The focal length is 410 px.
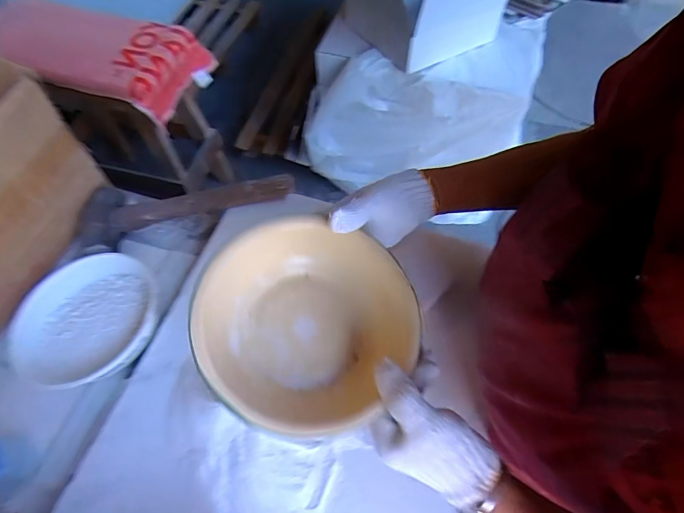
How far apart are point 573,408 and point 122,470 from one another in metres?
0.433

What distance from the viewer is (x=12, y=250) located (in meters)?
0.530

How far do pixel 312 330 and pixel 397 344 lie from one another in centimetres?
8.3

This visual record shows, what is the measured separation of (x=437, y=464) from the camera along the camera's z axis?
30.4 centimetres

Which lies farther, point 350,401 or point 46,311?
point 46,311

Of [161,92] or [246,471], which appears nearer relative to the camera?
[246,471]

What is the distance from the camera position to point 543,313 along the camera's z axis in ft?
1.053

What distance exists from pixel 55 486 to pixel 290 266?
36.6 cm

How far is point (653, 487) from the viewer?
0.217m

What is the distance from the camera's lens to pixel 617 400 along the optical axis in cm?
23.6

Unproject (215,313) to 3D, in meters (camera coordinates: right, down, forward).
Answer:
(-0.114, 0.052, 0.375)

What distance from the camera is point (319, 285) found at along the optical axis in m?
0.409

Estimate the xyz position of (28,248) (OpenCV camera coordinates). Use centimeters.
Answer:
(-41.6, -1.1, 55.7)

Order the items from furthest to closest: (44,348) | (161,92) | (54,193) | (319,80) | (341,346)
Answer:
(319,80) → (161,92) → (54,193) → (44,348) → (341,346)

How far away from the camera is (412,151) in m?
1.448

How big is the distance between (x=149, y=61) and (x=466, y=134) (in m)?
1.030

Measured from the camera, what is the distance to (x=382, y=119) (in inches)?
61.29

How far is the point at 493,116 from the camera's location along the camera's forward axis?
1.387 meters

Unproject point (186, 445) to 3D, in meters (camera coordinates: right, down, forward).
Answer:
(-0.165, 0.201, 0.437)

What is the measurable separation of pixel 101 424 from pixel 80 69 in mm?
1161

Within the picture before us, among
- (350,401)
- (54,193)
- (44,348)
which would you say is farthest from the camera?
(54,193)

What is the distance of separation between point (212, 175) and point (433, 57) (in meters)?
1.029

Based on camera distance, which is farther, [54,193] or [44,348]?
[54,193]
